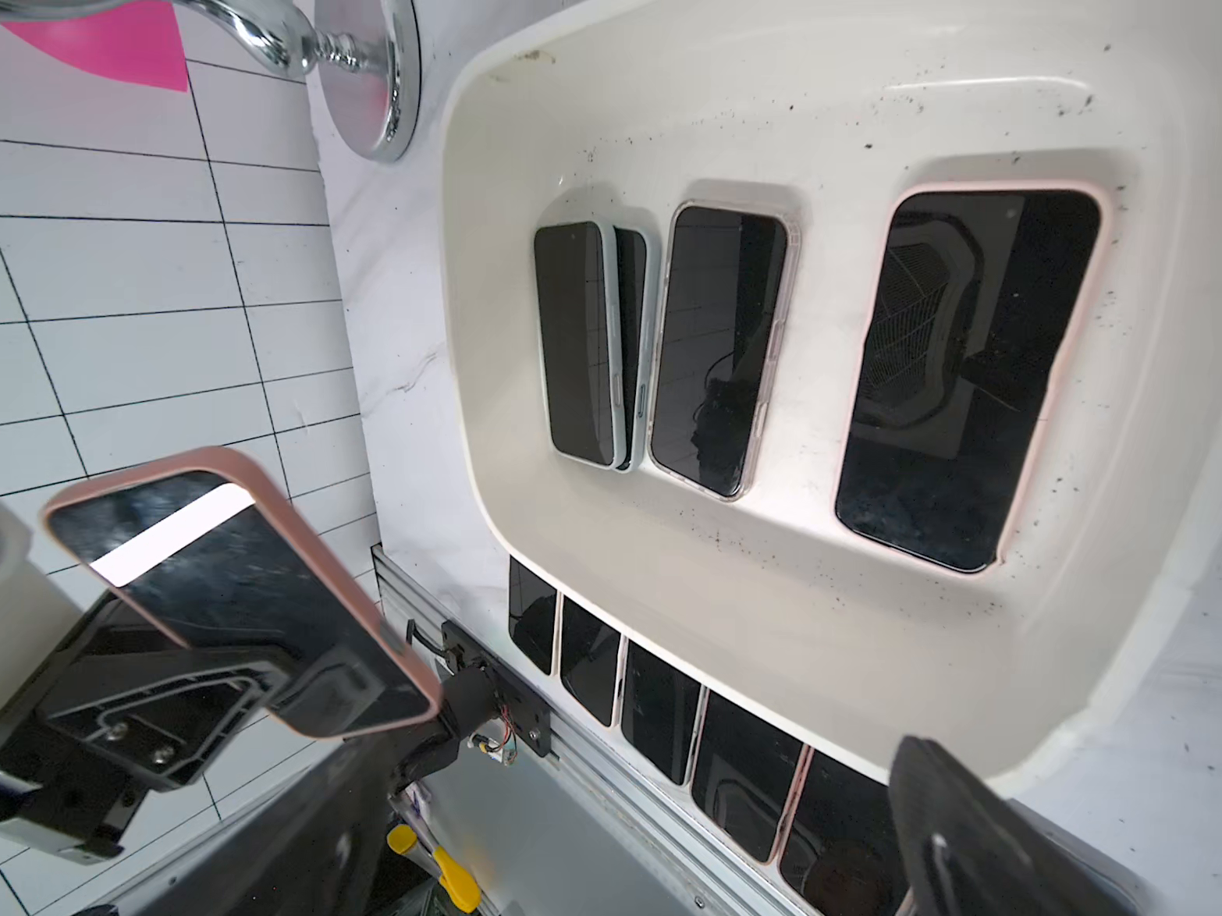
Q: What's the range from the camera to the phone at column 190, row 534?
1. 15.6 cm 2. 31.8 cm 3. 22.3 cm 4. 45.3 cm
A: 1. 15.6 cm
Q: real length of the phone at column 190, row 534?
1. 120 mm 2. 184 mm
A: 1. 120 mm
